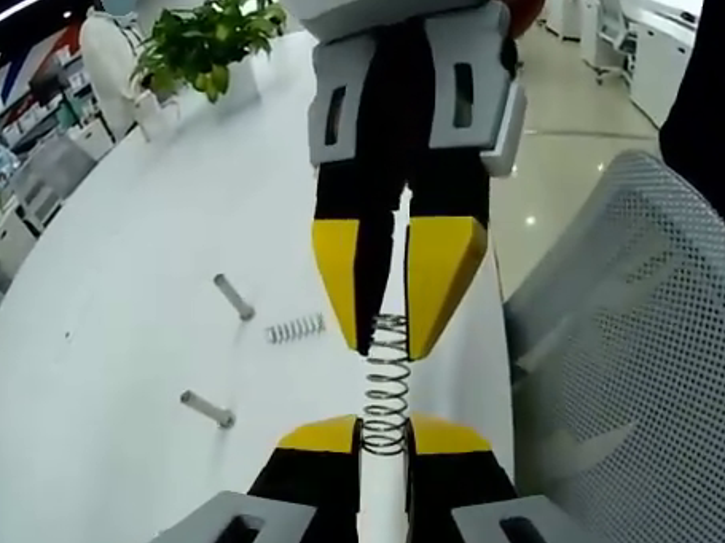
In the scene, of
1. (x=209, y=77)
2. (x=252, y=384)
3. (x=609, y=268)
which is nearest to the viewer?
(x=609, y=268)

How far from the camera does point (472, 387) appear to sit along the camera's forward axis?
23.0 centimetres

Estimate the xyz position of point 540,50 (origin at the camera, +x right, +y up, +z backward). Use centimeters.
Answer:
(204.1, 260.4, -291.4)

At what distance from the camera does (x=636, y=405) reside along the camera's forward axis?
0.458 feet

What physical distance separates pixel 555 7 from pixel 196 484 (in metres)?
5.200

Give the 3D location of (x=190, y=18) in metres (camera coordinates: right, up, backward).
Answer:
(-0.403, 0.561, -0.526)

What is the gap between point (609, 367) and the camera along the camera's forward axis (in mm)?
164

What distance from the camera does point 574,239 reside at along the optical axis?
19.0 centimetres

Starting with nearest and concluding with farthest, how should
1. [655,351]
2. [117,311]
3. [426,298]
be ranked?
[426,298]
[655,351]
[117,311]

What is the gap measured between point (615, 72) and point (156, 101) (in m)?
3.474

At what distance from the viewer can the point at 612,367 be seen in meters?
0.161

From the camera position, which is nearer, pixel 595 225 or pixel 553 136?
pixel 595 225

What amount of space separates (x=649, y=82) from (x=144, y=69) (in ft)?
9.339

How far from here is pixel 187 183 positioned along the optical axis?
0.541 metres

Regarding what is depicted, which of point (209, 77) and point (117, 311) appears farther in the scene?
point (209, 77)

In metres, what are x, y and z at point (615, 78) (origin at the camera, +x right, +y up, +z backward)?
(2.468, 1.915, -2.220)

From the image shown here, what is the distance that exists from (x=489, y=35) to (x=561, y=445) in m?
0.257

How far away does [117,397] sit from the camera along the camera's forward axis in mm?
285

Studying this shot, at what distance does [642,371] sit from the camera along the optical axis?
138mm

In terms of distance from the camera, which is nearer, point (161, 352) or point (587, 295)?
point (587, 295)

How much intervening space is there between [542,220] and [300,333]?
4.656 feet

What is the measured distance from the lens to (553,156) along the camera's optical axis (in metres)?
1.638

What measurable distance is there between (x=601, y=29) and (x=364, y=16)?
11.154ft
